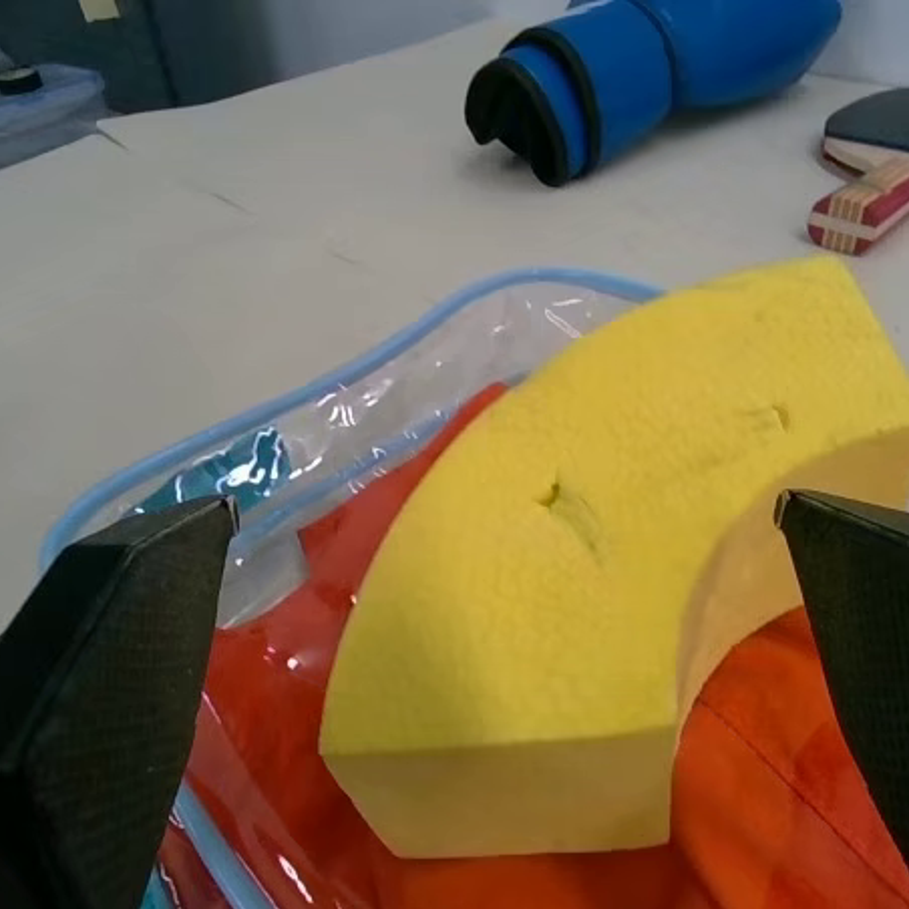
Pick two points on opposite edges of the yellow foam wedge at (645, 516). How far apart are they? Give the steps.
True span ≈ 12.9 cm
Edges: (404, 856), (828, 259)
Span in pixels = √((828 - 404)² + (856 - 259)²) = 732 px
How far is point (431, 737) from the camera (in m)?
0.104
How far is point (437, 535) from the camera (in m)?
0.117
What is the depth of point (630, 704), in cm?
10.4
